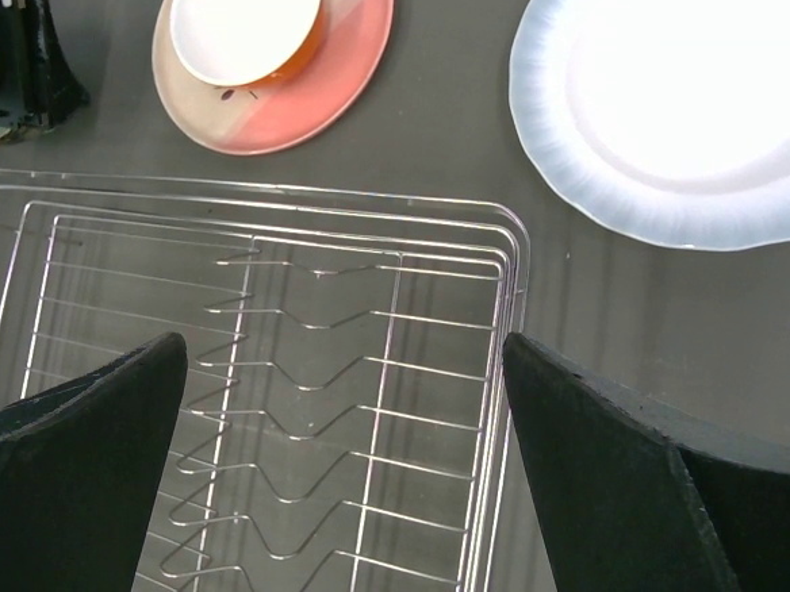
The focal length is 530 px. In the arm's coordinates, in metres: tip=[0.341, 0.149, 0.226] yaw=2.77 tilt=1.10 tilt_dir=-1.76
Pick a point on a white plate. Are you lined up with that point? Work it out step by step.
White plate: at (668, 93)
Where the gripper would land if lowered vertically: (454, 362)
Gap right in the image ≈ 0.135 m
Gap up in the image ≈ 0.152 m
Image right, in the arm's axes = (cos(yaw), sin(yaw)) = (cos(2.77), sin(2.77)) = (-0.932, 0.363)
Image up, in the arm's axes = (-sin(yaw), cos(yaw)) = (-0.363, -0.932)
Move = gap right × image right + gap up × image up = 0.135 × (-0.932, 0.363) + 0.152 × (-0.363, -0.932) = (-0.181, -0.093) m
New position = tip + move = (0.341, 0.149) + (-0.181, -0.093) = (0.160, 0.056) m
Length of the move = √((-0.181)² + (-0.093)²) = 0.203 m
Lined up (within 0.02 m)? 0.203 ≥ 0.02, so no
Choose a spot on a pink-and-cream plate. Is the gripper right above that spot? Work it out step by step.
Pink-and-cream plate: at (332, 53)
Where the gripper would land if lowered vertically: (454, 362)
Gap right in the image ≈ -0.080 m
Gap up in the image ≈ 0.227 m
Image right, in the arm's axes = (cos(yaw), sin(yaw)) = (cos(2.77), sin(2.77)) = (-0.932, 0.363)
Image up, in the arm's axes = (-sin(yaw), cos(yaw)) = (-0.363, -0.932)
Move = gap right × image right + gap up × image up = -0.080 × (-0.932, 0.363) + 0.227 × (-0.363, -0.932) = (-0.008, -0.241) m
New position = tip + move = (0.341, 0.149) + (-0.008, -0.241) = (0.333, -0.092) m
Length of the move = √((-0.008)² + (-0.241)²) = 0.241 m
Lined up (within 0.02 m)? 0.241 ≥ 0.02, so no
